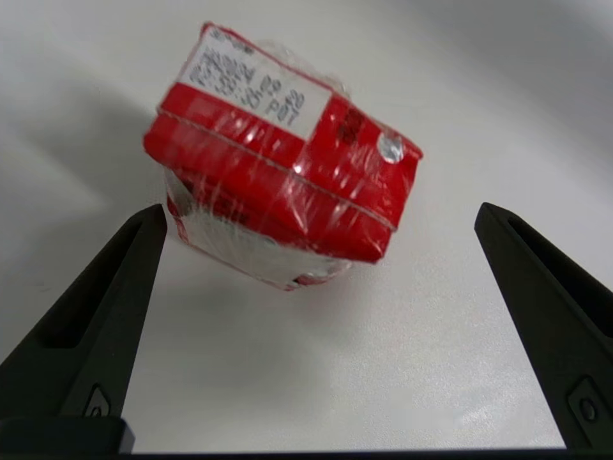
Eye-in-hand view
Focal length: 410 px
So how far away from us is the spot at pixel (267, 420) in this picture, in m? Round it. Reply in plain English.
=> I'd estimate 0.15 m.
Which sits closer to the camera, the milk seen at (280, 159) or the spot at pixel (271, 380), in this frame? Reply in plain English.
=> Pretty sure it's the milk seen at (280, 159).
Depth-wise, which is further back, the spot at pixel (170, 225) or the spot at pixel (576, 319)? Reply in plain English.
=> The spot at pixel (170, 225), by depth.
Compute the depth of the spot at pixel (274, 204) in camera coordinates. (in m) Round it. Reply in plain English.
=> I'd say 0.07 m.
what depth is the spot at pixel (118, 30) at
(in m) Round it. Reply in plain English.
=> I'd say 0.16 m.
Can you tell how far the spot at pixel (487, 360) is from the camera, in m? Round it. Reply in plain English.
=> Looks like 0.16 m.
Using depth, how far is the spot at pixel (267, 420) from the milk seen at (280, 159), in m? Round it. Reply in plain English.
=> About 0.11 m, straight-line.
